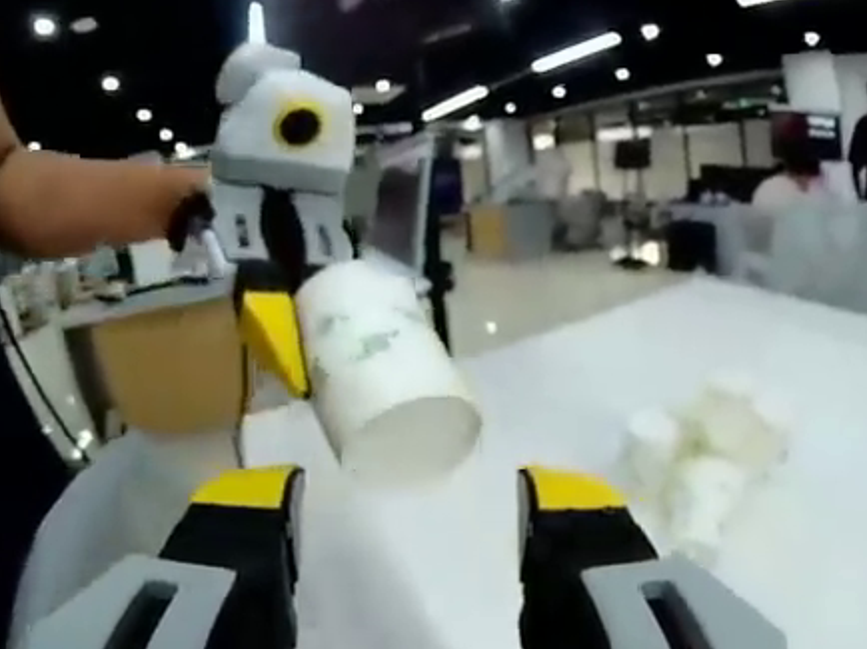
the paper cup near [398, 416] est. width (m) = 0.050
depth reading for the paper cup near [398, 416] (m) = 0.128
